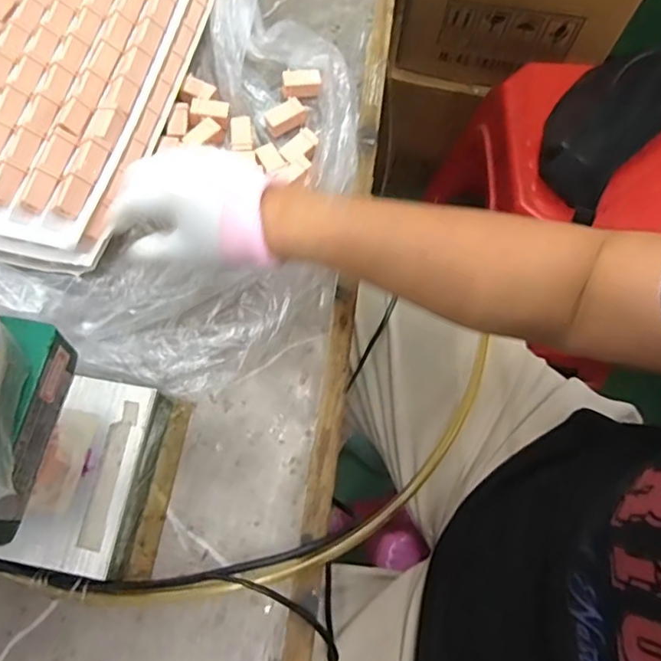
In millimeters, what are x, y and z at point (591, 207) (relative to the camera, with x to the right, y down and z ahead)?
(298, -143, 658)

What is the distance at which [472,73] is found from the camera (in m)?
0.934

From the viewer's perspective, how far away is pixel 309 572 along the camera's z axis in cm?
36.5

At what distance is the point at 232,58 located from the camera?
492mm

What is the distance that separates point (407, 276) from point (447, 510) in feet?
0.838

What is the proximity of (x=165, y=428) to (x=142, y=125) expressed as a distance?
25.9 centimetres

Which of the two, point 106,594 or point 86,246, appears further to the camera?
point 86,246

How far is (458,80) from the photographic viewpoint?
3.152 ft

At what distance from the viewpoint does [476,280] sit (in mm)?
360

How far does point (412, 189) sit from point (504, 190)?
539mm

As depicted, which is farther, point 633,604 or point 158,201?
point 158,201

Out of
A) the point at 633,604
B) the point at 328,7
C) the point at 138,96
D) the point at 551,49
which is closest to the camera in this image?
the point at 633,604

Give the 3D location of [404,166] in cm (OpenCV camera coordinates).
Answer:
(16.0, -36.7, 123.2)

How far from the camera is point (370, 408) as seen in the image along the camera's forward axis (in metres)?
0.562

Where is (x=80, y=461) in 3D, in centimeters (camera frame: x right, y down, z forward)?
(-16.4, 8.6, 35.0)

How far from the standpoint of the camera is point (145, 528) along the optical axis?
15.18 inches

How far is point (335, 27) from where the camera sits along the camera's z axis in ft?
1.855

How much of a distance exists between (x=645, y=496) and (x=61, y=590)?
343 millimetres

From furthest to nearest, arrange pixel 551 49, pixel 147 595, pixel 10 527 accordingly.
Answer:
1. pixel 551 49
2. pixel 147 595
3. pixel 10 527

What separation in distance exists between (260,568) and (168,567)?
7.2cm

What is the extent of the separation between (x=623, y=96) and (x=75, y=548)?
2.516ft

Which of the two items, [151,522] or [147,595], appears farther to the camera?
[151,522]

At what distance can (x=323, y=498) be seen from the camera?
0.380 m
